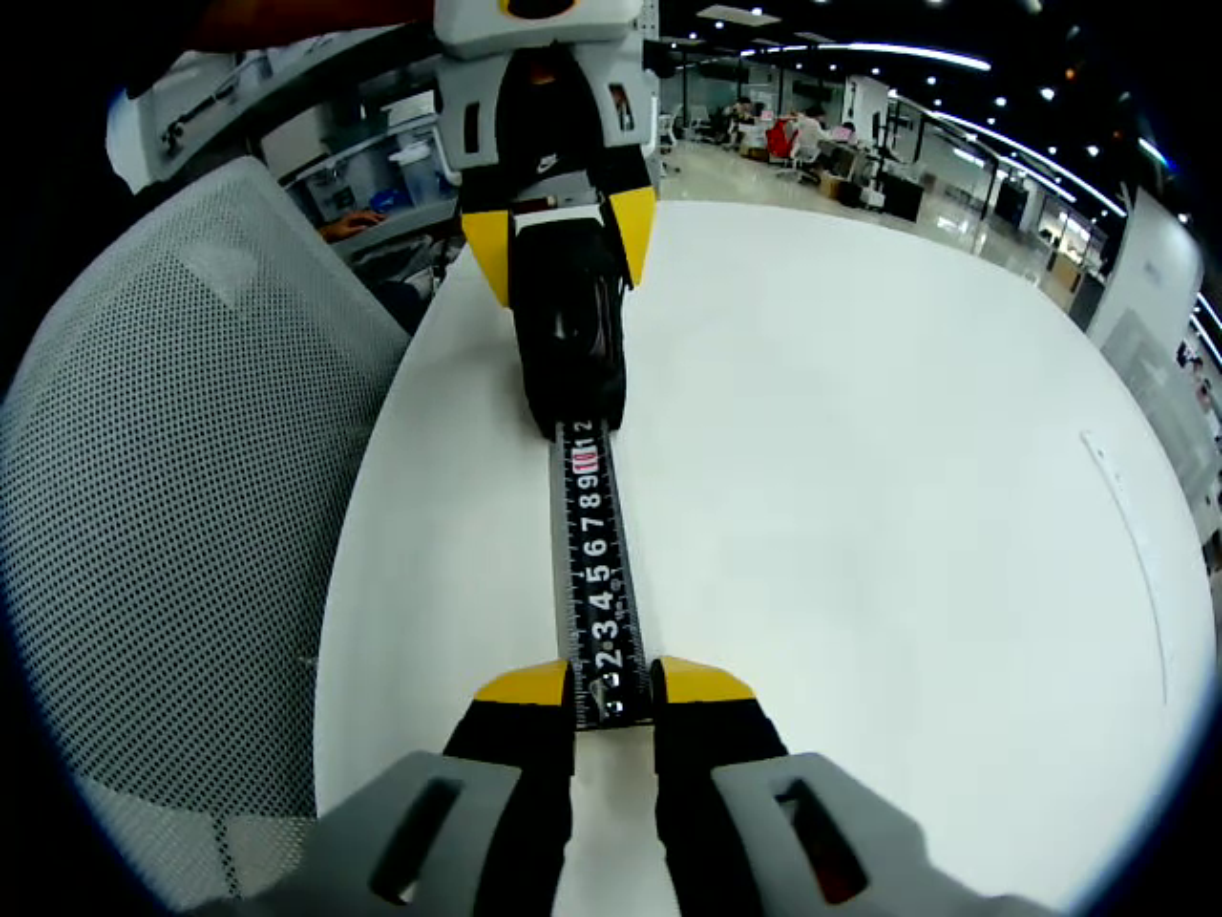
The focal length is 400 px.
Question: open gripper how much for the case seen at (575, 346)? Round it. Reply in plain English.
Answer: Somewhere near 2in.

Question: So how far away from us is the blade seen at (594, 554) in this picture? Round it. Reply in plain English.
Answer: Roughly 5in.

